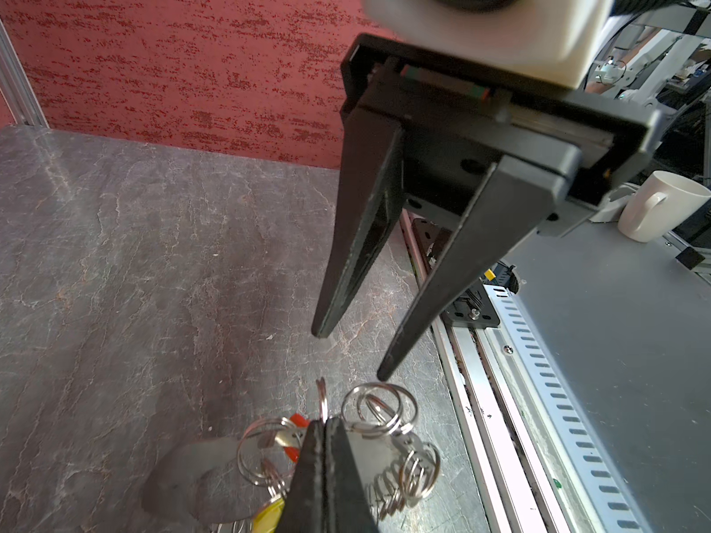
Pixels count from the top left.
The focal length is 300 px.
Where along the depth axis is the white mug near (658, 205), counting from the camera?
Roughly 22.3 inches from the viewpoint.
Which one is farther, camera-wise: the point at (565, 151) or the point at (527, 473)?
The more distant is the point at (527, 473).
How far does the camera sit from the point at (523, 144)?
The camera is 3.7 inches from the point at (523, 144).
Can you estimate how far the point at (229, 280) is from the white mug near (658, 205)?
27.8 inches
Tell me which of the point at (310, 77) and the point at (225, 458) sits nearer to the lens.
That's the point at (225, 458).
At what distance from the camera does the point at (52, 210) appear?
It's roughly 14.2 inches from the lens.
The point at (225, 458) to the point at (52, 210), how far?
About 15.5 inches.
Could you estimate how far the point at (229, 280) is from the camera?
Depth: 13.7 inches.
